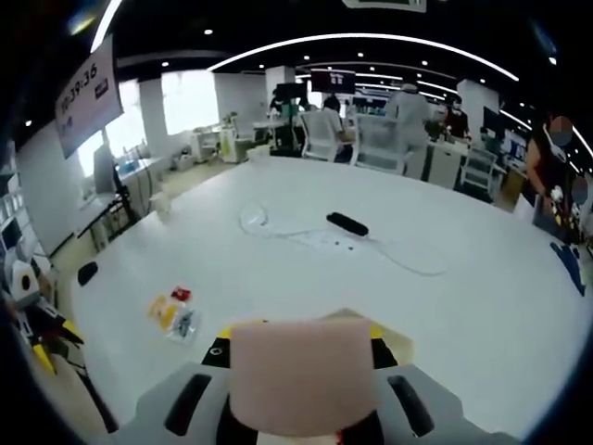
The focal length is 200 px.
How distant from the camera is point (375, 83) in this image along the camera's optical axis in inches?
180.94

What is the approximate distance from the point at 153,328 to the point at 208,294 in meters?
0.136

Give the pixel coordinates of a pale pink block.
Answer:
[301,375]

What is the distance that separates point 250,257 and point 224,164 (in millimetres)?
4046

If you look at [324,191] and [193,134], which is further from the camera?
[193,134]

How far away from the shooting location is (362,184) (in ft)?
2.352

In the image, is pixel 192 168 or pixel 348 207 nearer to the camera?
pixel 348 207

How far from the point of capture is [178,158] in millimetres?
3975

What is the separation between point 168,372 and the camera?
0.192 metres

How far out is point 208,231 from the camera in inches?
19.50

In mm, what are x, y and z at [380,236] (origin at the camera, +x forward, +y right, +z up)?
(449, 196, -18)

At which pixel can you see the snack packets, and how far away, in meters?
(172, 312), 0.266 meters

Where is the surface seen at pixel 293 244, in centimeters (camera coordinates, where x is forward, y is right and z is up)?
(44.2, -1.4, -3.3)

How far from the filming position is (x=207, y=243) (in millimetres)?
455

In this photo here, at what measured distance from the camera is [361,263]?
0.382 m

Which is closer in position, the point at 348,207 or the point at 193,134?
the point at 348,207

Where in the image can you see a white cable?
(282, 234)

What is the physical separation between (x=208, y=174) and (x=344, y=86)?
2.801 metres

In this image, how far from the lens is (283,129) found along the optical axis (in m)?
3.677

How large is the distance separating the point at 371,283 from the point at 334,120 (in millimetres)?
1795
